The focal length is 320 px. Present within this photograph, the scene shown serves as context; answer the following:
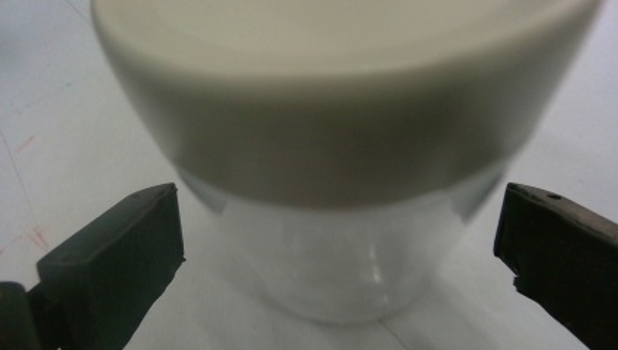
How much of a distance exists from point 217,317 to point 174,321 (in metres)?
0.018

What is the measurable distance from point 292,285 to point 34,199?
0.498 feet

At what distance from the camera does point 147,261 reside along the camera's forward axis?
0.240 ft

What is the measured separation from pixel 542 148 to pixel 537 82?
0.158 ft

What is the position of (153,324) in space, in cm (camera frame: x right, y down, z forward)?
(-6.2, 6.0, 12.7)

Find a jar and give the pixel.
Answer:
(328,241)

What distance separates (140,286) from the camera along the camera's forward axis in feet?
0.231

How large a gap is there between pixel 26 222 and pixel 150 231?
5.52 inches

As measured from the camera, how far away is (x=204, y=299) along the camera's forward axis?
0.130m

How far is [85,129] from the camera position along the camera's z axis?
201 millimetres

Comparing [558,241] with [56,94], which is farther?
[56,94]

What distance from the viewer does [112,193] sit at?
0.553ft

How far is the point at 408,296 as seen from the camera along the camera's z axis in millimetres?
123

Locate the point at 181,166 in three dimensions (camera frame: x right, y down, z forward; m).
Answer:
(-0.070, -0.004, 0.174)

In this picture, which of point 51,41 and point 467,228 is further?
point 51,41

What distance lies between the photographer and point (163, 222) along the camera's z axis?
8.0cm

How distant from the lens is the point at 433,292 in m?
0.123

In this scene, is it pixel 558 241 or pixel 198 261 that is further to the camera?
pixel 198 261
